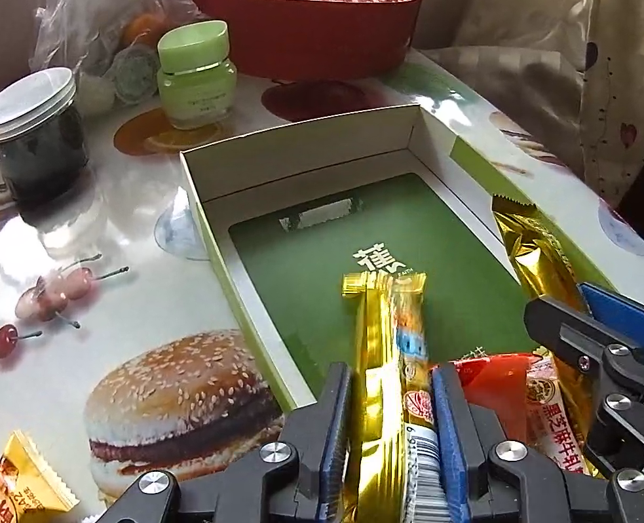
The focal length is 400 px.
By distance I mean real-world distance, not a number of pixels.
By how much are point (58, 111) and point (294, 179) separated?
15.7 centimetres

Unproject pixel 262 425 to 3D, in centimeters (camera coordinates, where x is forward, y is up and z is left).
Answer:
(14.4, -6.2, 2.4)

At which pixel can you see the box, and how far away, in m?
(411, 135), 0.247 m

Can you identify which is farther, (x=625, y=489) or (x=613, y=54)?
(x=613, y=54)

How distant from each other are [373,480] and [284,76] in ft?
1.019

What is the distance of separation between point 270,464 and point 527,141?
0.309m

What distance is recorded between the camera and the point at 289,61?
0.992 ft

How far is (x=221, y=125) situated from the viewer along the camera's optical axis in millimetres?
266

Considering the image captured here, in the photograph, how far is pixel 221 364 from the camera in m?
0.159

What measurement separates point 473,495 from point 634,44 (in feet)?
2.147

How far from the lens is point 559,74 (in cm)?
46.6

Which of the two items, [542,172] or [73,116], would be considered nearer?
[73,116]

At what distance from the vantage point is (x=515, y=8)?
0.509m

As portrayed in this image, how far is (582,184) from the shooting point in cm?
25.9

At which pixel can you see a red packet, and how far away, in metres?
[496, 384], 0.116 metres

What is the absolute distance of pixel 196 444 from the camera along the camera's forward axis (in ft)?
0.448

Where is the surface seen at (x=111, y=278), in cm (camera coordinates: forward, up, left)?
(18.0, -0.8, 10.5)

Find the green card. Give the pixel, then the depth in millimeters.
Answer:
(339, 266), 192 millimeters

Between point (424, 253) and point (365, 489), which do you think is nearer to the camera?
point (365, 489)

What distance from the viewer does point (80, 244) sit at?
0.630ft

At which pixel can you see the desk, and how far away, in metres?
[143, 253], 0.191 metres

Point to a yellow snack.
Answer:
[15,515]
